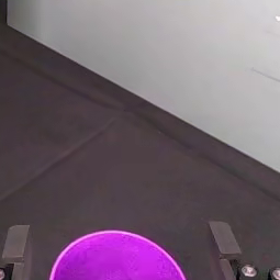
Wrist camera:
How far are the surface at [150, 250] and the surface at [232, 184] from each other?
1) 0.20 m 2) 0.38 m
1
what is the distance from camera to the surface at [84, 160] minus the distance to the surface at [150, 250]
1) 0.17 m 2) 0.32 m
1
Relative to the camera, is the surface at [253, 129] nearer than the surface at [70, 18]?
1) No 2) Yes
2
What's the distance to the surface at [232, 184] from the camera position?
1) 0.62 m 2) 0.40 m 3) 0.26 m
2
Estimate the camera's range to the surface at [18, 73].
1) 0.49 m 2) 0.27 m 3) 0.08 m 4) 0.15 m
1
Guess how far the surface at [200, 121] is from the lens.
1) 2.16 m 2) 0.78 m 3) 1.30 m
2
